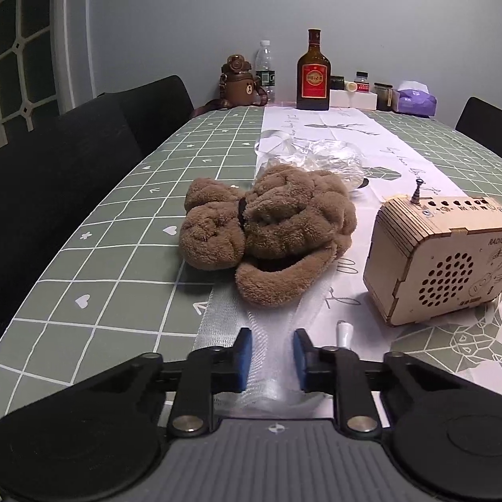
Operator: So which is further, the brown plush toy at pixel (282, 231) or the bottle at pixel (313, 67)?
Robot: bottle
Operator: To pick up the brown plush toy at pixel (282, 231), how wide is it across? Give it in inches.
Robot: 4.7
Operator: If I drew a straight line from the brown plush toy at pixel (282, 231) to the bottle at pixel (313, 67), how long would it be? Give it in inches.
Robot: 29.1
